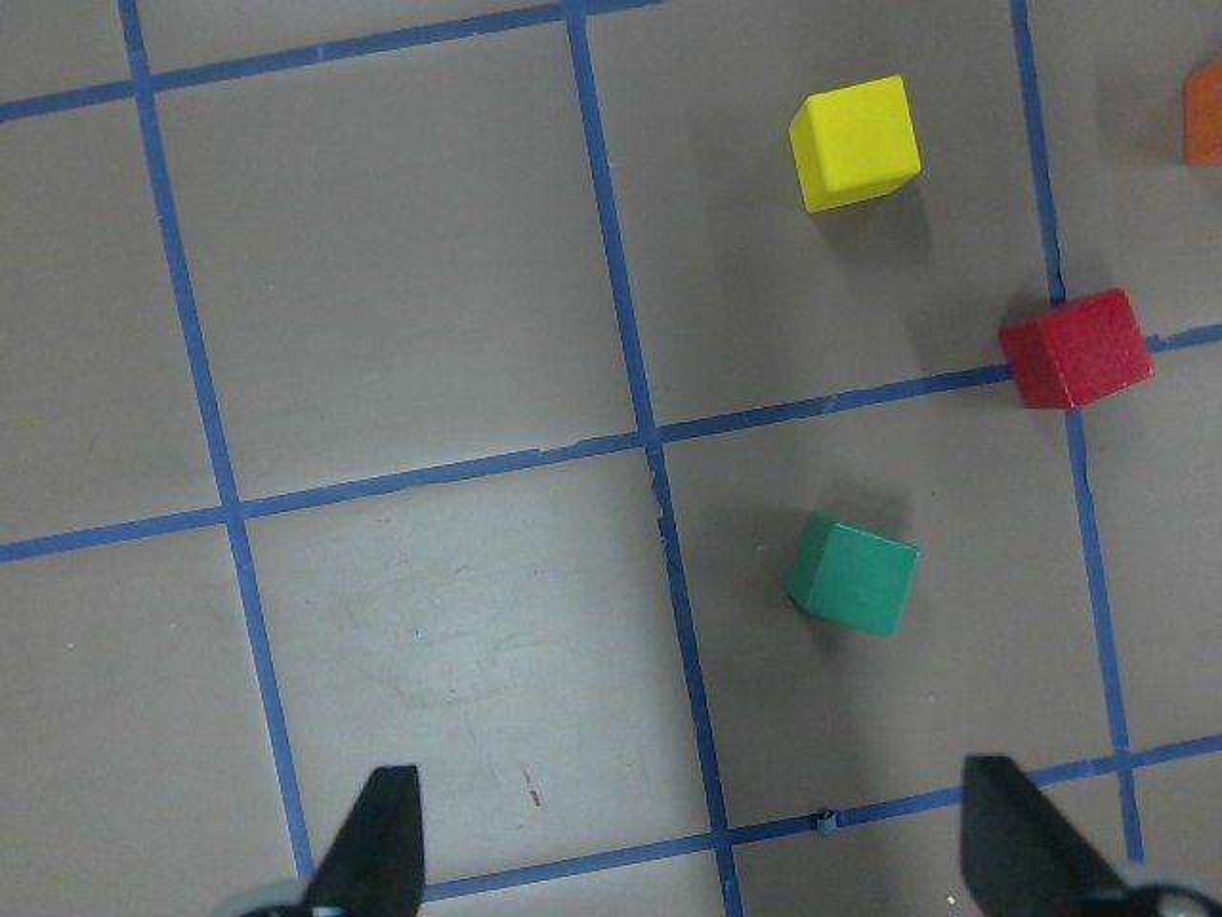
Query: To make the red block at (1075, 354) bump the green cube at (854, 574) by a sideways shove, should the shove go leftward or rightward, as the camera sees it?
Result: leftward
Query: If the green cube at (854, 574) drifted to the right in the image, would it gain clearance from the red block at (1075, 354)?
Result: no
